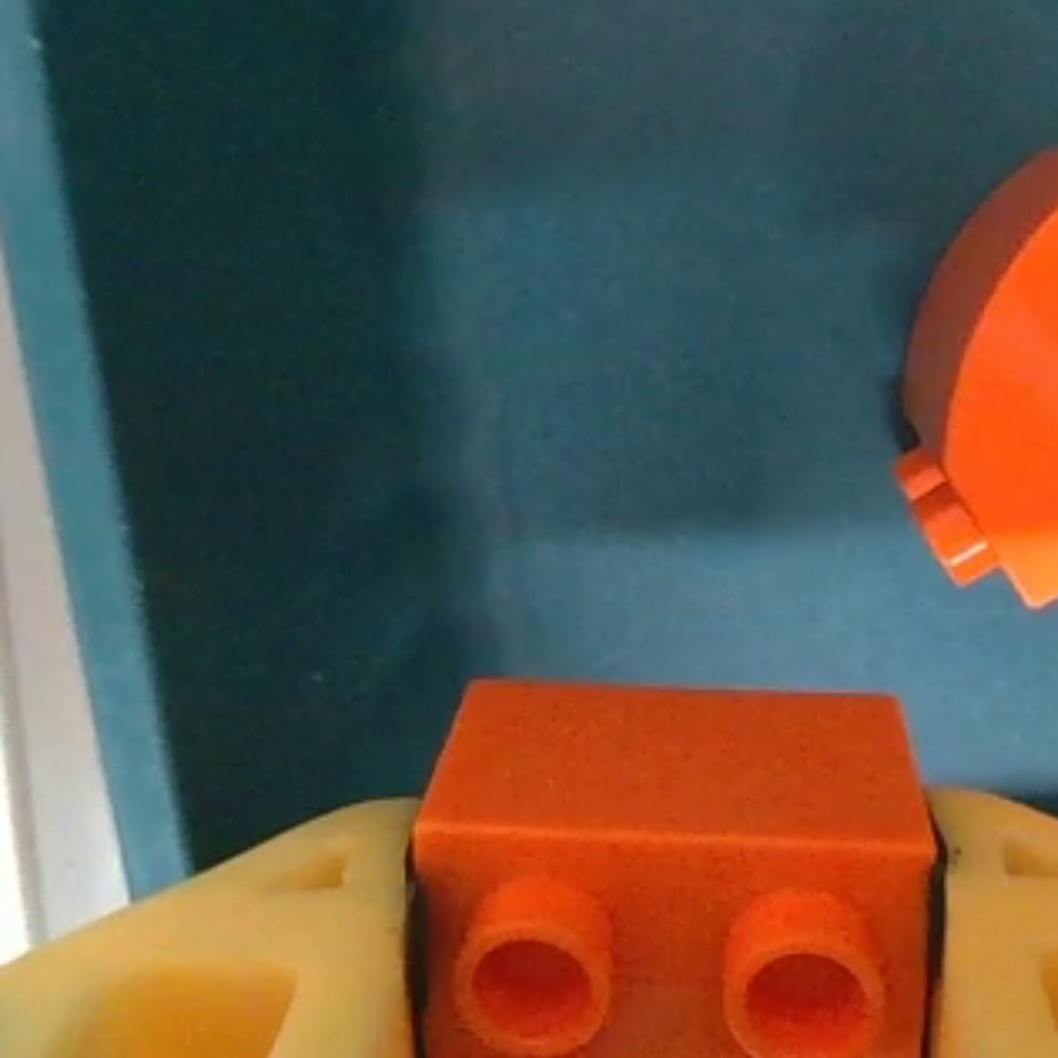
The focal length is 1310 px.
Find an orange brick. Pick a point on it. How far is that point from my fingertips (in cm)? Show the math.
Where the fingertips would meet: at (665, 872), depth: about 9.3 cm
Orange brick: at (667, 818), depth: about 7.6 cm
Forward = object depth - fingertip depth = 7.6 - 9.3 = -1.7 cm
Right of the fingertips: about 0.0 cm
Down from the fingertips: about -1.0 cm
Total distance = sqrt(forward^2 + right^2 + down^2) = sqrt((-1.7)^2 + 0.0^2 + (-1.0)^2) = 2.0 cm
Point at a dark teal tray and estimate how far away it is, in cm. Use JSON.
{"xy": [674, 75], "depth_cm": 14.6}
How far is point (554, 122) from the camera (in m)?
0.148
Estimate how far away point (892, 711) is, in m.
0.089
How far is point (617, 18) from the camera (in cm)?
14.5
